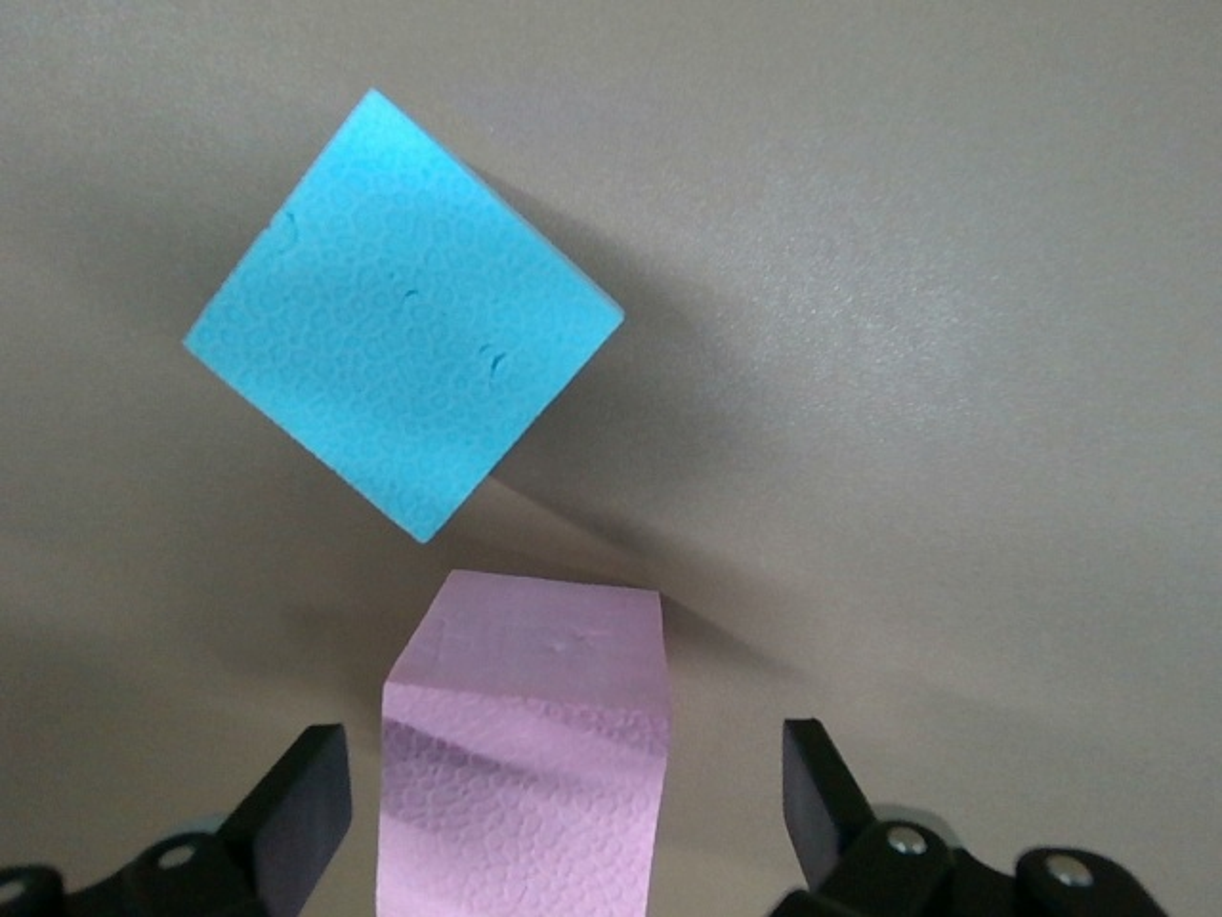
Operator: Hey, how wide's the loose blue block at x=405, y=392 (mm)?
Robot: 57 mm, roughly.
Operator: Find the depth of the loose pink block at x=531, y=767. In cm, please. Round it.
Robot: The loose pink block at x=531, y=767 sits about 15 cm away.
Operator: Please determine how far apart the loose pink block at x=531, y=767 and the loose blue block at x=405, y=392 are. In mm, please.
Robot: My estimate is 79 mm.
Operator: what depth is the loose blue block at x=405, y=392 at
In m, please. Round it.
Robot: The camera is 0.13 m from the loose blue block at x=405, y=392.
